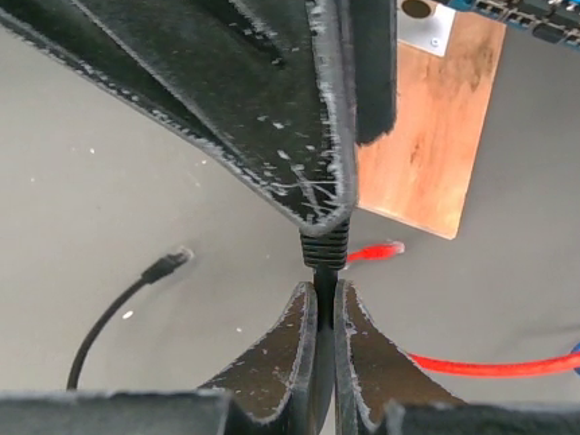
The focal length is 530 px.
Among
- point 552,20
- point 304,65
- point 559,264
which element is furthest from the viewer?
point 559,264

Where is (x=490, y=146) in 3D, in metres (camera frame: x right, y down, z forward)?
(0.200, -0.071, 0.510)

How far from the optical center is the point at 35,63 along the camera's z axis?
47.5 centimetres

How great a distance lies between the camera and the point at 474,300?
0.474m

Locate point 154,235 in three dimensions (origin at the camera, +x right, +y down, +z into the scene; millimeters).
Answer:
(-113, 15, 455)

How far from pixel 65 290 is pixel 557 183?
46.6cm

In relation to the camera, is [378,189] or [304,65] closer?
[304,65]

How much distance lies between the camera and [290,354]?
98 mm

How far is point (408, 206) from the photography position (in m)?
0.477

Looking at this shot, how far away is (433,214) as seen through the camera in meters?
0.479

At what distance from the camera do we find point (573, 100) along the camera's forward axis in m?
0.535

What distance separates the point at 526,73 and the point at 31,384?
53.9cm

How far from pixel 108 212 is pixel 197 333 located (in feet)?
0.411

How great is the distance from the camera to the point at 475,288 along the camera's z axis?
1.564ft

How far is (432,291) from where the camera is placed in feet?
1.546

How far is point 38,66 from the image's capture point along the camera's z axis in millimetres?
474

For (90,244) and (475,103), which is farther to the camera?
(475,103)

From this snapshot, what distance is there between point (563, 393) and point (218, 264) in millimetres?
338

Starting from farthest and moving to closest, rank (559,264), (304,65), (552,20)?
(559,264) > (552,20) > (304,65)

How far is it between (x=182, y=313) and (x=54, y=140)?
181mm

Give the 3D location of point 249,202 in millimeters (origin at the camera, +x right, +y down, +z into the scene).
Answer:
(-34, -13, 470)

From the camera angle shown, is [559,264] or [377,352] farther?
[559,264]
